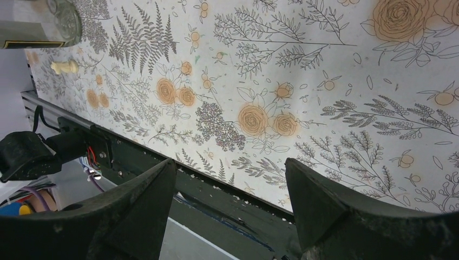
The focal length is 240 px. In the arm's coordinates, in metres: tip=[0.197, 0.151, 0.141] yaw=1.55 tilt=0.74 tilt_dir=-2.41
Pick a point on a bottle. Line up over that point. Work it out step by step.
Bottle: at (24, 27)
Going straight down, the gripper lands at: (296, 111)
Error right in the picture ≈ -0.413 m
Error up in the picture ≈ 0.098 m
Picture right, in the arm's axes = (cos(yaw), sin(yaw)) = (cos(1.55), sin(1.55)) = (0.021, 1.000)
Picture up, in the arm's axes = (-sin(yaw), cos(yaw)) = (-1.000, 0.021)
Move = error right × picture right + error up × picture up = -0.413 × (0.021, 1.000) + 0.098 × (-1.000, 0.021) = (-0.107, -0.411) m
New position = tip + move = (0.197, 0.151) + (-0.107, -0.411) = (0.090, -0.260) m
Length of the move = √((-0.107)² + (-0.411)²) = 0.425 m
Lined up before moving (within 0.02 m)? 0.425 ≥ 0.02, so no
